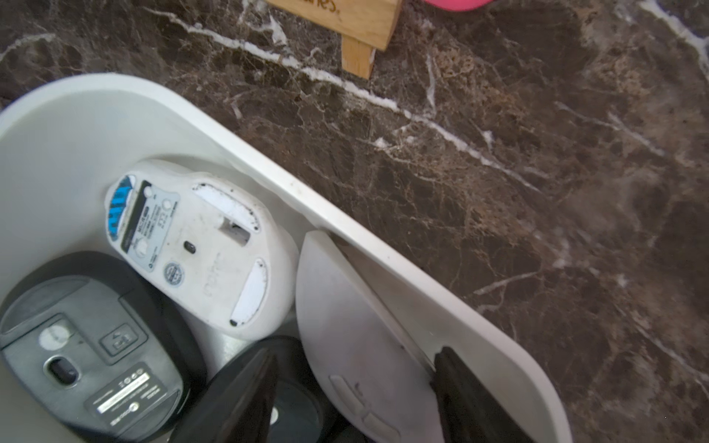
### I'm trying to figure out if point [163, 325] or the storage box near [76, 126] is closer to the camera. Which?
The storage box near [76, 126].

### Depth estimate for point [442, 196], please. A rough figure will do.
6 inches.

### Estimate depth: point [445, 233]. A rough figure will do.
6 inches.

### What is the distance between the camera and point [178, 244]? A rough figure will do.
5 inches.

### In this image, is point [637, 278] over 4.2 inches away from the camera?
Yes.

